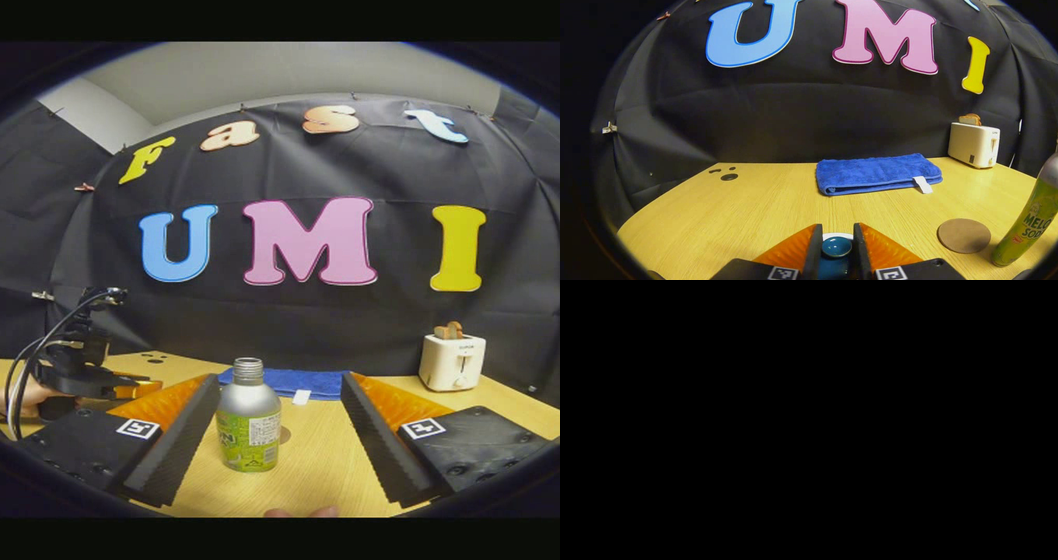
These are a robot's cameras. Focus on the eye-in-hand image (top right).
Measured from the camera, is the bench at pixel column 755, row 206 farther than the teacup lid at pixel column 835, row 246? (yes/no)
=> yes
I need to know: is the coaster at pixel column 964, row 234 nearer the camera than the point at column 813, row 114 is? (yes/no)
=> yes
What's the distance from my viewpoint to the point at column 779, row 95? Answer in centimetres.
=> 48.3 centimetres
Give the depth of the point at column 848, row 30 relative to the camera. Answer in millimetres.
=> 391 millimetres
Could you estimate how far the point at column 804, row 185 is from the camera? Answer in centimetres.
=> 38.3 centimetres
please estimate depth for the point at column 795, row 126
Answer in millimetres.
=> 517 millimetres
